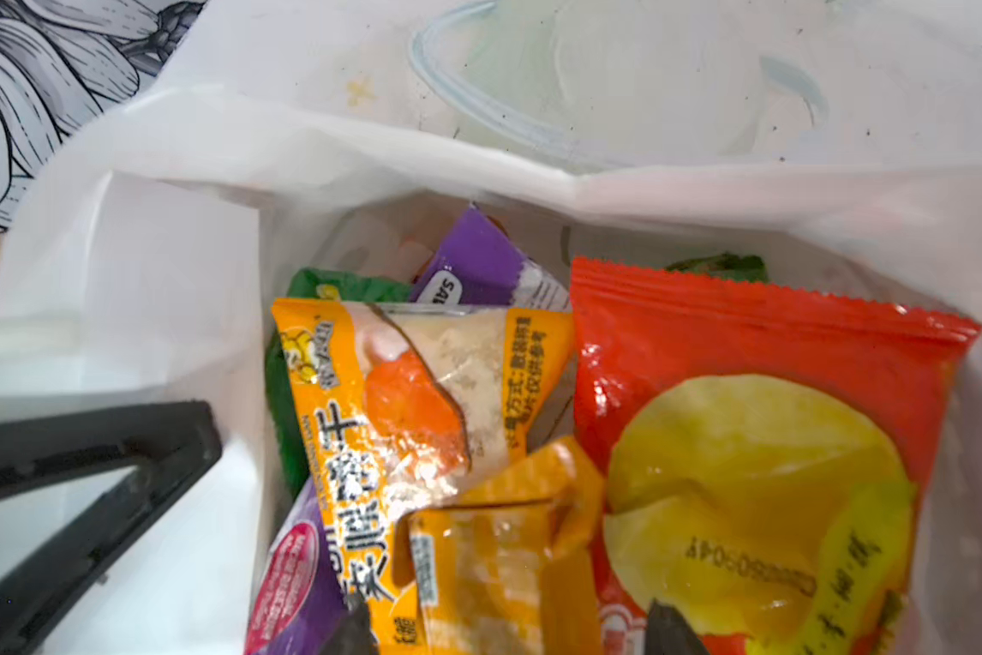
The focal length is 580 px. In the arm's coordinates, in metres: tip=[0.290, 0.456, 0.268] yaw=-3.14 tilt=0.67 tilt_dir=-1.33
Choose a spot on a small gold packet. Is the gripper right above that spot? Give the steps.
Small gold packet: at (505, 595)
Going straight down, the gripper lands at: (517, 611)
Gap right in the image ≈ -0.003 m
Gap up in the image ≈ 0.003 m
Image right, in the arm's axes = (cos(yaw), sin(yaw)) = (cos(-3.14), sin(-3.14)) = (-1.000, -0.002)
Image up, in the arm's axes = (-sin(yaw), cos(yaw)) = (0.002, -1.000)
Move = gap right × image right + gap up × image up = -0.003 × (-1.000, -0.002) + 0.003 × (0.002, -1.000) = (0.003, -0.003) m
Goal = tip + move = (0.290, 0.456) + (0.003, -0.003) = (0.293, 0.453) m
Distance to move = √(0.003² + (-0.003)²) = 0.004 m
Lined up (within 0.02 m)? 0.004 < 0.02, so yes
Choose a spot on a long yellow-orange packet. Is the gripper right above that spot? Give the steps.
Long yellow-orange packet: at (415, 391)
Going straight down, the gripper lands at: (517, 611)
Gap right in the image ≈ -0.025 m
Gap up in the image ≈ 0.040 m
Image right, in the arm's axes = (cos(yaw), sin(yaw)) = (cos(-3.14), sin(-3.14)) = (-1.000, -0.002)
Image up, in the arm's axes = (-sin(yaw), cos(yaw)) = (0.002, -1.000)
Move = gap right × image right + gap up × image up = -0.025 × (-1.000, -0.002) + 0.040 × (0.002, -1.000) = (0.025, -0.040) m
Goal = tip + move = (0.290, 0.456) + (0.025, -0.040) = (0.315, 0.416) m
Distance to move = √(0.025² + (-0.040)²) = 0.047 m
Lined up (within 0.02 m)? 0.047 ≥ 0.02, so no
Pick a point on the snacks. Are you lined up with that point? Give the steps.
Snacks: at (592, 479)
Going straight down, the gripper lands at: (517, 611)
Gap right in the image ≈ 0.014 m
Gap up in the image ≈ 0.023 m
Image right, in the arm's axes = (cos(yaw), sin(yaw)) = (cos(-3.14), sin(-3.14)) = (-1.000, -0.002)
Image up, in the arm's axes = (-sin(yaw), cos(yaw)) = (0.002, -1.000)
Move = gap right × image right + gap up × image up = 0.014 × (-1.000, -0.002) + 0.023 × (0.002, -1.000) = (-0.014, -0.023) m
Goal = tip + move = (0.290, 0.456) + (-0.014, -0.023) = (0.276, 0.433) m
Distance to move = √((-0.014)² + (-0.023)²) = 0.027 m
Lined up (within 0.02 m)? 0.027 ≥ 0.02, so no
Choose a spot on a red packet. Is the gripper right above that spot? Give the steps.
Red packet: at (762, 355)
Going straight down, the gripper lands at: (517, 611)
Gap right in the image ≈ 0.048 m
Gap up in the image ≈ 0.045 m
Image right, in the arm's axes = (cos(yaw), sin(yaw)) = (cos(-3.14), sin(-3.14)) = (-1.000, -0.002)
Image up, in the arm's axes = (-sin(yaw), cos(yaw)) = (0.002, -1.000)
Move = gap right × image right + gap up × image up = 0.048 × (-1.000, -0.002) + 0.045 × (0.002, -1.000) = (-0.048, -0.045) m
Goal = tip + move = (0.290, 0.456) + (-0.048, -0.045) = (0.242, 0.411) m
Distance to move = √((-0.048)² + (-0.045)²) = 0.066 m
Lined up (within 0.02 m)? 0.066 ≥ 0.02, so no
